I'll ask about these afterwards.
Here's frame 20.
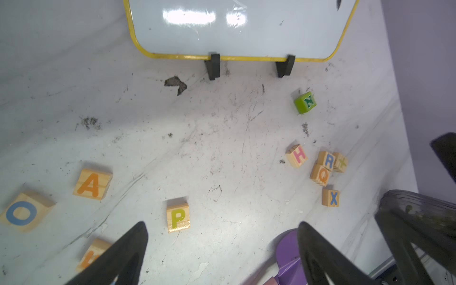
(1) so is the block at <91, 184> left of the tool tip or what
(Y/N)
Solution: Y
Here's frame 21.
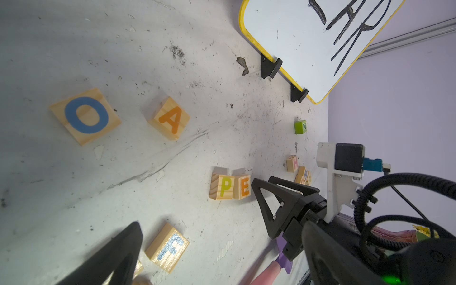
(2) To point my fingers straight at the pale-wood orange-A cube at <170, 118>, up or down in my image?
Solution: The answer is up.
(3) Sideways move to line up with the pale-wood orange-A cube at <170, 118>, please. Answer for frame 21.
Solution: Close to 5.3 cm left.
